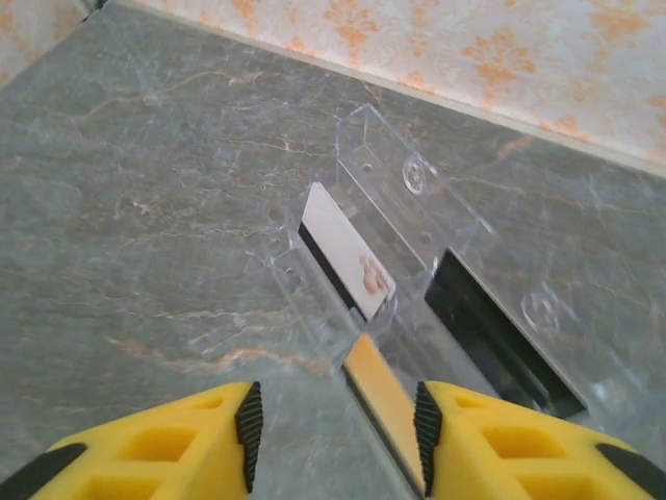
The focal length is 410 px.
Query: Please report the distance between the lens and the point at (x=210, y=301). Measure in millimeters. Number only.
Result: 305
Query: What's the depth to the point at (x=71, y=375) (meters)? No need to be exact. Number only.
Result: 0.29
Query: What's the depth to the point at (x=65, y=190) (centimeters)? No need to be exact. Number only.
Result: 38
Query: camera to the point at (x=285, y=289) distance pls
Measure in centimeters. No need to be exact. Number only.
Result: 30
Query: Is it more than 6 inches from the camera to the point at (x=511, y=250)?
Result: yep
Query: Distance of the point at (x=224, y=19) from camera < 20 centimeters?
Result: nope
